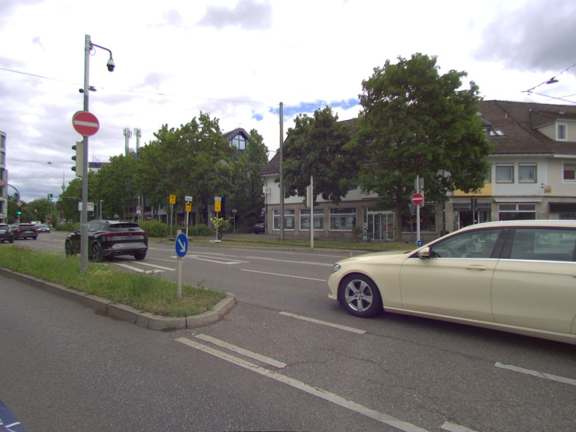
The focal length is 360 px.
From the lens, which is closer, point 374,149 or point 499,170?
point 374,149

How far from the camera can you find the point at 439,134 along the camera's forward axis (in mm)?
23309

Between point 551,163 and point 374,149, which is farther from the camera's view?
point 551,163

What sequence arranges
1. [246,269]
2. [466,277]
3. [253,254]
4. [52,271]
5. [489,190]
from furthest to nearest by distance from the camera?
[489,190] > [253,254] > [246,269] > [52,271] > [466,277]

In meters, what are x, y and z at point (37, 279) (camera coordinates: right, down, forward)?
(-5.89, 1.46, 8.12)

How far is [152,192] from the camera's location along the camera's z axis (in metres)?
53.2

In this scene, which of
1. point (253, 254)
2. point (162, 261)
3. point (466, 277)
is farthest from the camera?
point (253, 254)

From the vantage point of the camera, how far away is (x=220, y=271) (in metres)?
10.6

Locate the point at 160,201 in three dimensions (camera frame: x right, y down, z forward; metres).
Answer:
(-17.51, -1.96, 48.45)

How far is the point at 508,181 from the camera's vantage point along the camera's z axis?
92.9ft

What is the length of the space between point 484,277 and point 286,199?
2555 cm

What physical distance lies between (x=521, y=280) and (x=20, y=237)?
114ft

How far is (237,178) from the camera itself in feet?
132

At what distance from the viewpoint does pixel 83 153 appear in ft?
28.1

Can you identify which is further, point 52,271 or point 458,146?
point 458,146

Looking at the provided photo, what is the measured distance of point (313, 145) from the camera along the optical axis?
25.3m

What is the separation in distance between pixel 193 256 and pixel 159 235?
11.7 ft

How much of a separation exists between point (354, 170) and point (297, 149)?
15.1 ft

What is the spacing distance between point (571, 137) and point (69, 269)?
3535 centimetres

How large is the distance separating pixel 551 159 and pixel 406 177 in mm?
15454

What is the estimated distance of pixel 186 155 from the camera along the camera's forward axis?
3932 cm

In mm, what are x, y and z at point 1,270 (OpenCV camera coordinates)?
(-8288, 1544, 9937)

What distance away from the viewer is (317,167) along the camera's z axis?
2505 centimetres
